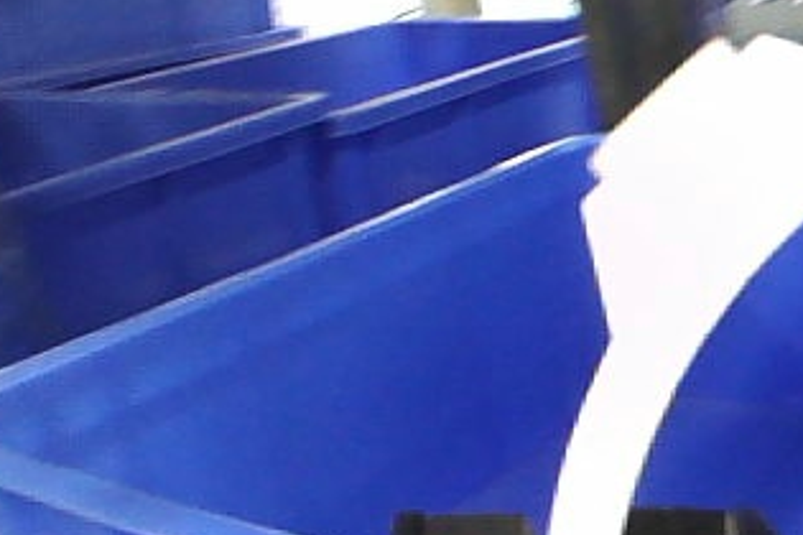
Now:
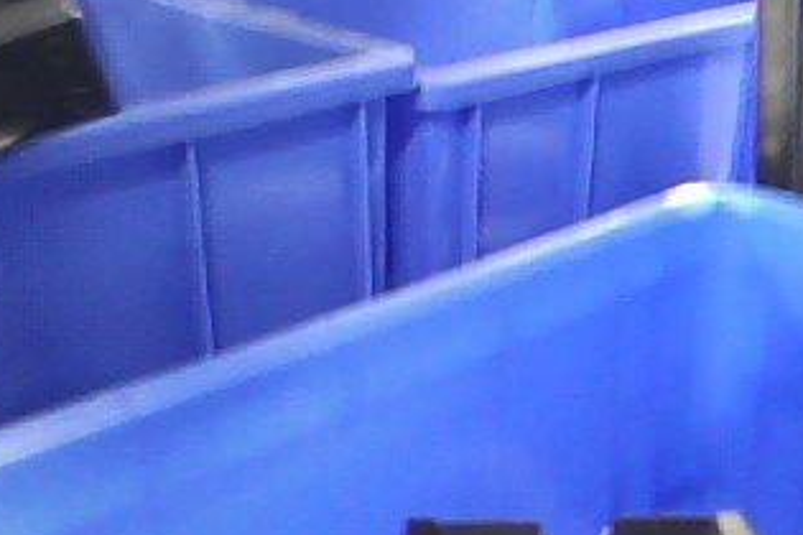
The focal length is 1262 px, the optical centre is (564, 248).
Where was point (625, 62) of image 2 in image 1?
[486, 85]
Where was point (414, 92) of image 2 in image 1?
[329, 123]
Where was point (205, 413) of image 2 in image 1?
[269, 292]
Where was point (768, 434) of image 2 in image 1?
hidden
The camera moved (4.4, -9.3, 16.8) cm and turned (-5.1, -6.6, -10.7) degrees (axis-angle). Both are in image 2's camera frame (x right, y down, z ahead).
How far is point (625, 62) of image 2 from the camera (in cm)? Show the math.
Match in image 1: (486, 85)
Lens distortion: small
With the camera's turn undone = (486, 85) rotated by (5.1, 6.6, 10.7) degrees = (673, -29)
Shift in y = -29 - 62 = -91 px
Pixels from centre = -29 - 248 = -277 px
Depth = (focal length * move down - pixels from centre * move ahead) / shift = (1262 * (-9.3) - (-277) * 16.8) / (-91) = (-11736.6 - (-4653.6)) / (-91) = -7083 / (-91) = 77.8 cm
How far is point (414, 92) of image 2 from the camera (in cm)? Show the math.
Match in image 1: (329, 123)
Lens distortion: small
With the camera's turn undone = (329, 123) rotated by (5.1, 6.6, 10.7) degrees = (512, -17)
Shift in y = -17 - 92 = -109 px
Pixels from centre = -17 - 248 = -265 px
Depth = (focal length * move down - pixels from centre * move ahead) / shift = (1262 * (-9.3) - (-265) * 16.8) / (-109) = (-11736.6 - (-4452)) / (-109) = -7284.6 / (-109) = 66.8 cm
